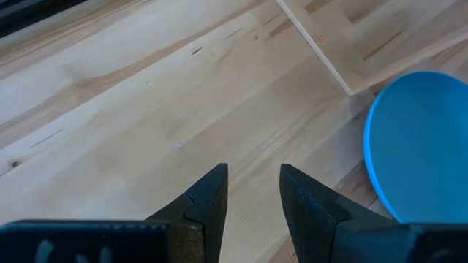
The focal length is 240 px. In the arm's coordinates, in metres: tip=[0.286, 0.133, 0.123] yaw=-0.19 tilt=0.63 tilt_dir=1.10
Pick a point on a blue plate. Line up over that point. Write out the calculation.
Blue plate: at (420, 142)
Spot straight below the gripper: (219, 185)
Offset right in the image ≈ 0.249 m
Offset up in the image ≈ 0.053 m
Image right, in the arm's axes = (cos(yaw), sin(yaw)) = (cos(-0.19), sin(-0.19)) = (0.982, -0.189)
Image up, in the arm's axes = (-sin(yaw), cos(yaw)) = (0.189, 0.982)
Move = offset right * image right + offset up * image up = 0.249 * (0.982, -0.189) + 0.053 * (0.189, 0.982) = (0.255, 0.005) m
Goal = tip + move = (0.286, 0.133) + (0.255, 0.005) = (0.541, 0.138) m
Length of the move = sqrt(0.255^2 + 0.005^2) = 0.255 m
Lined up already (within 0.02 m)? 0.255 >= 0.02, so no
